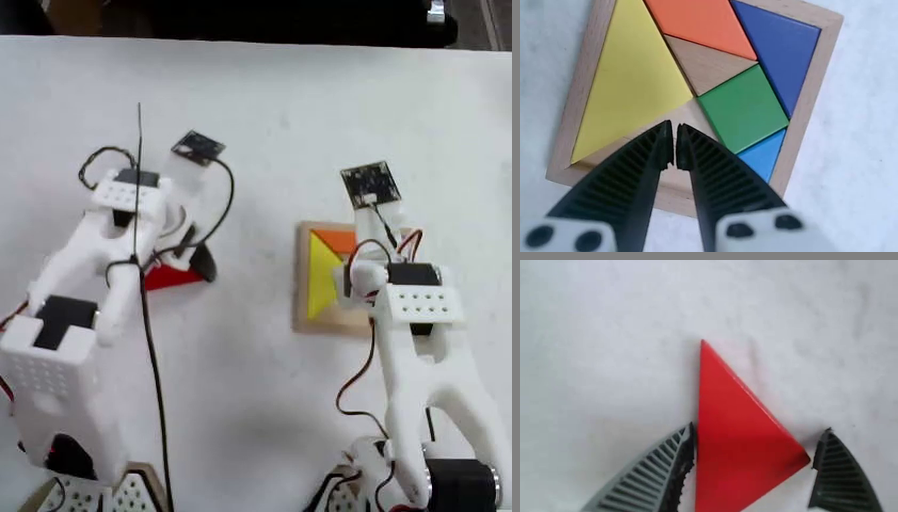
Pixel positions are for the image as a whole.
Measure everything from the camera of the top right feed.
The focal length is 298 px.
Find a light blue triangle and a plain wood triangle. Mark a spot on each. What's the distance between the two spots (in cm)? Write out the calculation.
Light blue triangle: at (764, 156), depth ≈ 15.7 cm
Plain wood triangle: at (706, 69), depth ≈ 15.3 cm
Offset across the image ≈ 5.5 cm
Depth offset = 15.7 − 15.3 = 0.4 cm
Total distance = √(offset across the image² + depth offset²) = √(5.5² + 0.4²) = 5.5 cm
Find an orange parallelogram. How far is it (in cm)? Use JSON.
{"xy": [692, 13], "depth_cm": 15.1}
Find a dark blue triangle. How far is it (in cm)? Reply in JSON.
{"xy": [779, 53], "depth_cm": 15.5}
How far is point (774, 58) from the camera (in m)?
0.155
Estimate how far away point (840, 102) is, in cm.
16.3
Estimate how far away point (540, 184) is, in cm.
15.8
